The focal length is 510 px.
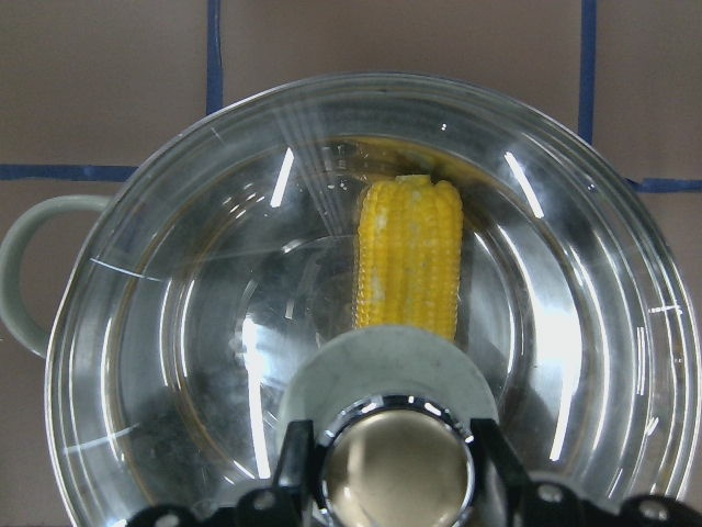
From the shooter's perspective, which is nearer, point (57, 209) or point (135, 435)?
point (57, 209)

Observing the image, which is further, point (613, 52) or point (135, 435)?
point (613, 52)

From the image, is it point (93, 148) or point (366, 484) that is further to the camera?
point (93, 148)

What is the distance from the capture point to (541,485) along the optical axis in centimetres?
11.3

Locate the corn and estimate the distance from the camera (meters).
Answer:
(408, 257), 0.235 meters

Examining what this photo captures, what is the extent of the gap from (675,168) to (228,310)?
0.300 m

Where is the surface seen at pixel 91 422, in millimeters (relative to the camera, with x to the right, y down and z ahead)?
(-105, 64, 205)

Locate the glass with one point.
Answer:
(166, 328)

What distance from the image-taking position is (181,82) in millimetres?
318

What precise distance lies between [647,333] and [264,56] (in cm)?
26.1

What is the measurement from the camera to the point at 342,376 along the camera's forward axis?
0.158 meters

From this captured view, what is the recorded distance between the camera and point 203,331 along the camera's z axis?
27.2 cm

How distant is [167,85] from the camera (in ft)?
1.043

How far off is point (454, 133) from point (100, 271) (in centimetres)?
15.2

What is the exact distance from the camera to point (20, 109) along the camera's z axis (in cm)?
31.5

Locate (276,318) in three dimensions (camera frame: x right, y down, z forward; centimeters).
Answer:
(-4.3, 3.1, 29.0)

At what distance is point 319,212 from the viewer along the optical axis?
26.8cm

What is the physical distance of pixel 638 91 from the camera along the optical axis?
1.087ft

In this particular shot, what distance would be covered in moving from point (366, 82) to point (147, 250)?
4.42 inches
